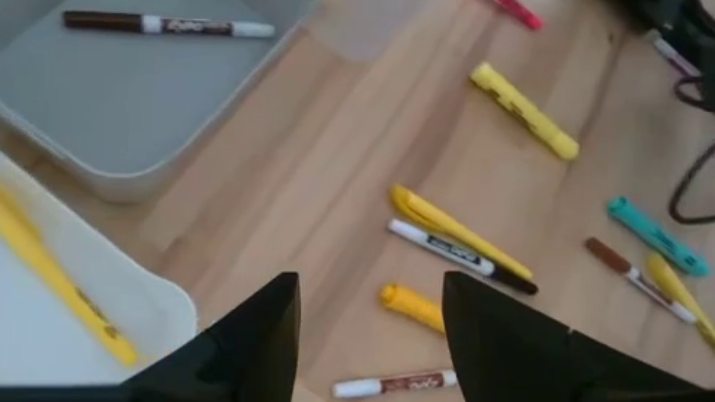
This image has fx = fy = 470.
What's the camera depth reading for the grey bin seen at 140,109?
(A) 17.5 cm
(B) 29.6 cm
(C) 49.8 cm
(B)
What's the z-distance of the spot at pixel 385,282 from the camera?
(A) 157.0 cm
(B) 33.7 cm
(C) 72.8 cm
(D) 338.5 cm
(B)
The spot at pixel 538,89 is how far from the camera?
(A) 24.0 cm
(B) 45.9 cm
(B)
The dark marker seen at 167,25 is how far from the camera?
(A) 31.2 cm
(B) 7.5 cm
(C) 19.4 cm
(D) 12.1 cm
(A)
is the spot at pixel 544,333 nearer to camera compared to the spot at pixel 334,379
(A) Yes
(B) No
(A)
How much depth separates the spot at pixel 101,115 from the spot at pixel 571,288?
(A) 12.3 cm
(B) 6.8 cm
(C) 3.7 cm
(A)
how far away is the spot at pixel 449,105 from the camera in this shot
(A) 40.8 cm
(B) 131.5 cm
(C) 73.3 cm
(A)
